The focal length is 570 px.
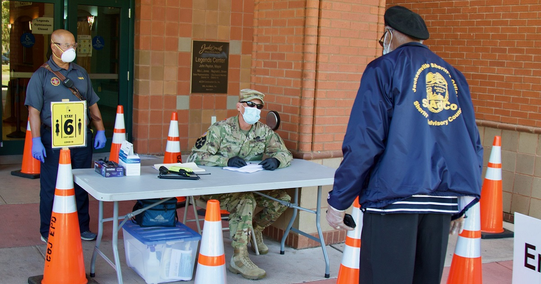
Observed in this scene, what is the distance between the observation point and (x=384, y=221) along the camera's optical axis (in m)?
2.86

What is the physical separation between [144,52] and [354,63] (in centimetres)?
408

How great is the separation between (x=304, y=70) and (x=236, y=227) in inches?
66.9

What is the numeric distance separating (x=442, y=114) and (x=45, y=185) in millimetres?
3649

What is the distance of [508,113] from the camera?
7.52 metres

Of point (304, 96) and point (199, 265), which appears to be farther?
point (304, 96)

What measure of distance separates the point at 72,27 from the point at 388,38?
6.51 meters

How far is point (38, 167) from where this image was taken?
299 inches

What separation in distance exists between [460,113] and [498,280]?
111 inches

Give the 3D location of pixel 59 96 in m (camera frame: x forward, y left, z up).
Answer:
(5.04, 1.86, 0.40)

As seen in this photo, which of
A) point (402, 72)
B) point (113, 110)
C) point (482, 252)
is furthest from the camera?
point (113, 110)

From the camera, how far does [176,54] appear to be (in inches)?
351

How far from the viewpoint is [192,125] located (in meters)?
9.29

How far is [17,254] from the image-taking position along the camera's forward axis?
4855mm

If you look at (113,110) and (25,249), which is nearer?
(25,249)

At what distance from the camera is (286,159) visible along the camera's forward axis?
511cm

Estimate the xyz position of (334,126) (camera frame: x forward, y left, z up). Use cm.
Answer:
(570, -64, 16)

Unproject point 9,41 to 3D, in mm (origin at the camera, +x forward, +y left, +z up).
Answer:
(8125, 3709, 1426)

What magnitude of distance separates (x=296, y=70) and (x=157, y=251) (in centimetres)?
225

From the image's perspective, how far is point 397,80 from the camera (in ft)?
9.27

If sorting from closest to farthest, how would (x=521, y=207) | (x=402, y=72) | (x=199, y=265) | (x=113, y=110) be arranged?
1. (x=402, y=72)
2. (x=199, y=265)
3. (x=521, y=207)
4. (x=113, y=110)

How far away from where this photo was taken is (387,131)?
285 cm

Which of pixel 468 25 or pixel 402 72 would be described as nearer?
pixel 402 72
